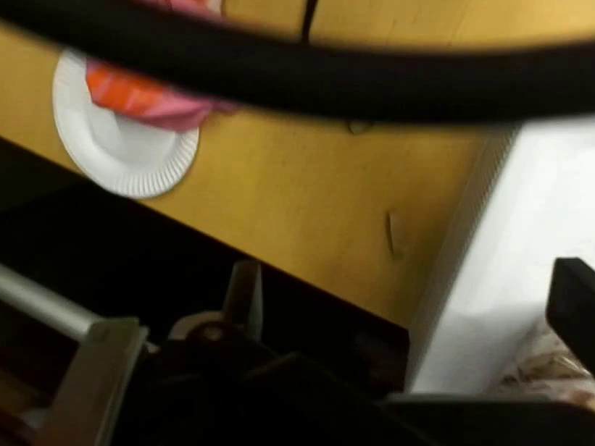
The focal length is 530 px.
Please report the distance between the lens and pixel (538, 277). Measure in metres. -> ~0.461 metres
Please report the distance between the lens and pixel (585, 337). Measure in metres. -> ~0.138 metres
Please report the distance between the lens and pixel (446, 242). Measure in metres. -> ~0.621 metres
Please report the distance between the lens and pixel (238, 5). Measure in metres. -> ~0.641 metres
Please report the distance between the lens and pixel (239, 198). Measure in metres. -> ~0.718 metres
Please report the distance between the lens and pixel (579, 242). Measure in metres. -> ~0.442 metres
